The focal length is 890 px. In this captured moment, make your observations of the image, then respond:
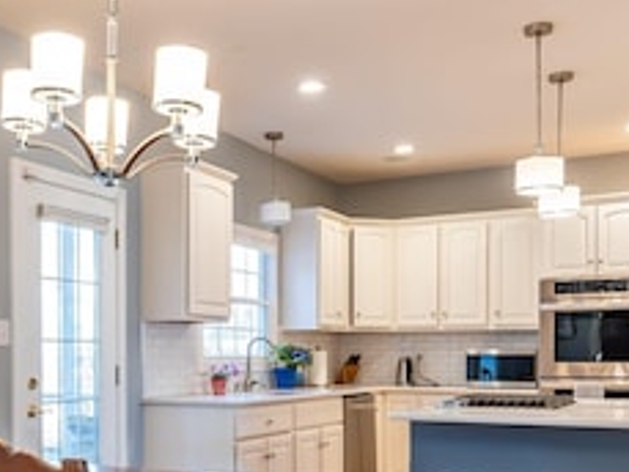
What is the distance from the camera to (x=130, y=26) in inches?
163

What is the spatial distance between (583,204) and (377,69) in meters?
2.36

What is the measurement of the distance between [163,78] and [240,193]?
382 centimetres

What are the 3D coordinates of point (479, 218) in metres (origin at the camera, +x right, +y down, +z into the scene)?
(1.20, -0.10, 7.02)

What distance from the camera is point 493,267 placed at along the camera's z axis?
6923 mm

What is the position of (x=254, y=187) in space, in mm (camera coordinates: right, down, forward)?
(-448, -320, 6376)

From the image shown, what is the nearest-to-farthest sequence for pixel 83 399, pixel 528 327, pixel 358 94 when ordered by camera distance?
pixel 83 399, pixel 358 94, pixel 528 327

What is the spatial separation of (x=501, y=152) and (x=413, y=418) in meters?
3.58

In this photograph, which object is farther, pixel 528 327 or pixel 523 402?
pixel 528 327

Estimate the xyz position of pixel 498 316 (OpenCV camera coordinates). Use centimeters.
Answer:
(134, 63, 687)

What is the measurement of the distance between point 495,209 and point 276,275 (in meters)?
1.85

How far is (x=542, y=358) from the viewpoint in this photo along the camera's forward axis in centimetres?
650

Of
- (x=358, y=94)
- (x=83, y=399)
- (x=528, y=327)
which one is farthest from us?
(x=528, y=327)

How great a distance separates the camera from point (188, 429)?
477 centimetres

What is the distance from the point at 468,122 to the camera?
237 inches

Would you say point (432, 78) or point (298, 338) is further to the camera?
point (298, 338)

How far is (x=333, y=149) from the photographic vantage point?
6.63 metres

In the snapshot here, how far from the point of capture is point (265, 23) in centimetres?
419

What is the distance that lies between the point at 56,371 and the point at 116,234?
89 centimetres

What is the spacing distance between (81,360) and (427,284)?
3396 millimetres

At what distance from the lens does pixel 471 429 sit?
3.94 metres

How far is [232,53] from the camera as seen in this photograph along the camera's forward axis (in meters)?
4.56

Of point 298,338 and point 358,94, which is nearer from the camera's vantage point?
point 358,94
